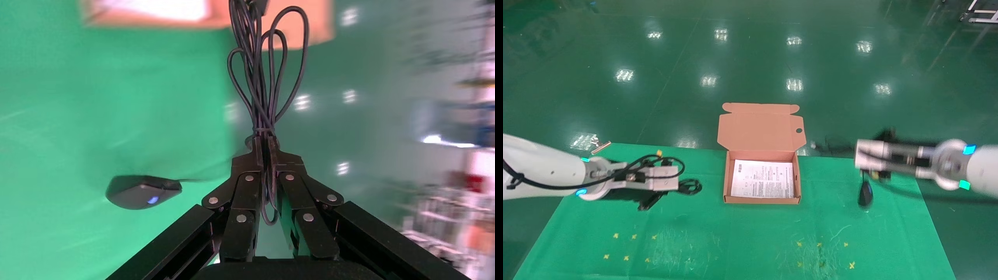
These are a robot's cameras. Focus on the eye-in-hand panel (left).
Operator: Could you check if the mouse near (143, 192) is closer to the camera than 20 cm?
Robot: No.
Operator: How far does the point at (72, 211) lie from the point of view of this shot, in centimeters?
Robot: 31.8 cm.
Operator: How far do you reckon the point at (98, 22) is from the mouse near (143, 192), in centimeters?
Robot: 22.4 cm.
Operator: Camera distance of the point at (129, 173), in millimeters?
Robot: 357 mm.
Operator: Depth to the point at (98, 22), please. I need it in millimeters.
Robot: 304 mm.
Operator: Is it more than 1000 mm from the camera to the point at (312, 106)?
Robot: No.
